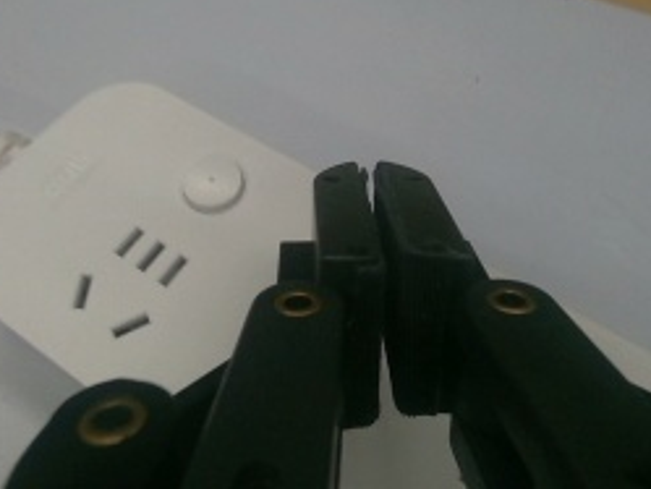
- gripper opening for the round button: 0.6 inches.
